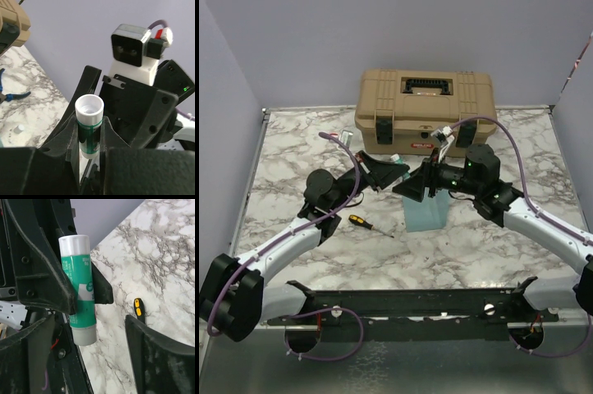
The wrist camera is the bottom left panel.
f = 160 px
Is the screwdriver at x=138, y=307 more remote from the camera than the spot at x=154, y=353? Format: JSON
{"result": true}
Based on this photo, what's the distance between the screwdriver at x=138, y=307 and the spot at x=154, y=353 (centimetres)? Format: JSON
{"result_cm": 32.9}
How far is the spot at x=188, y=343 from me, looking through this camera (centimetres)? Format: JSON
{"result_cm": 32.2}
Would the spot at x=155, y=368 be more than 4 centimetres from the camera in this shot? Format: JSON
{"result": true}
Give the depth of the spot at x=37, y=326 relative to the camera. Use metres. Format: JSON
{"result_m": 0.112}
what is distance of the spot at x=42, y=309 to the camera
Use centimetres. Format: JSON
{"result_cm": 48.1}
